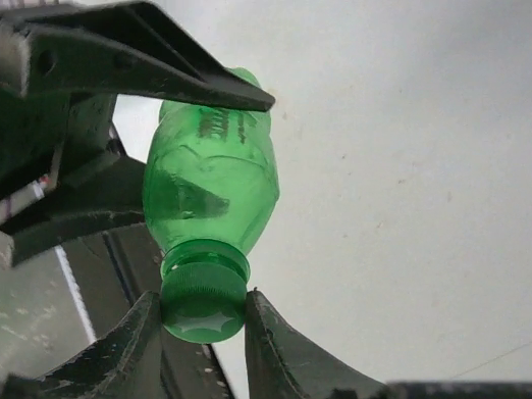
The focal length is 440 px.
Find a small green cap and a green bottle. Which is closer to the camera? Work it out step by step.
Small green cap: pixel (204, 290), depth ≈ 14.0 cm
Green bottle: pixel (210, 188), depth ≈ 17.2 cm
Compare the depths: 14.0 < 17.2
Closer: small green cap
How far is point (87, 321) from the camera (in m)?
0.49
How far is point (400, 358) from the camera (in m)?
0.35
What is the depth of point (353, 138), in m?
0.38
